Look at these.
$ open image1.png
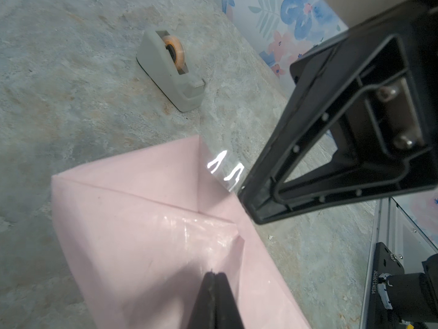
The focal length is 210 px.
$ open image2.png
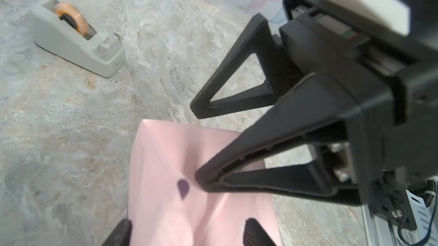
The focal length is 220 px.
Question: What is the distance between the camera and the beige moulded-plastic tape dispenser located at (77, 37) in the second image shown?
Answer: About 28.5 cm

